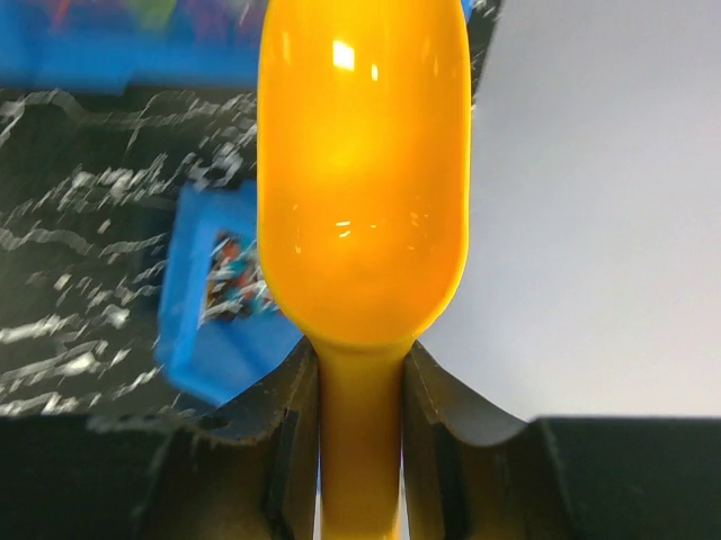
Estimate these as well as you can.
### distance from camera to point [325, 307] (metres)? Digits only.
0.115

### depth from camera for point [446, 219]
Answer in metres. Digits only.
0.116

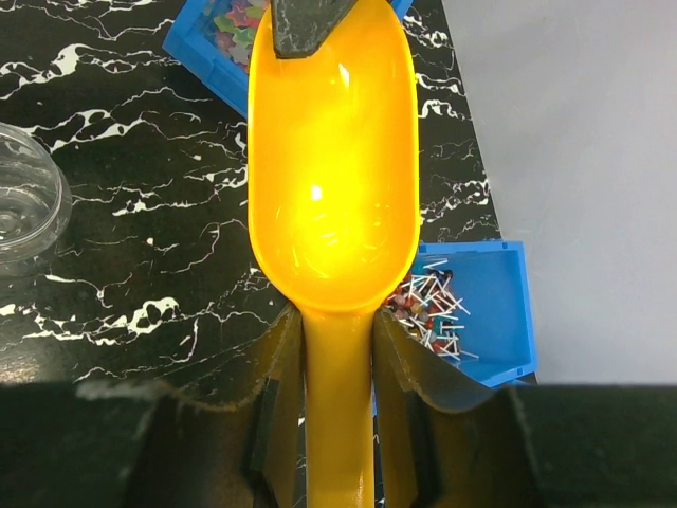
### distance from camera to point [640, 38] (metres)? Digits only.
0.458

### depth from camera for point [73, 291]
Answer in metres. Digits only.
0.318

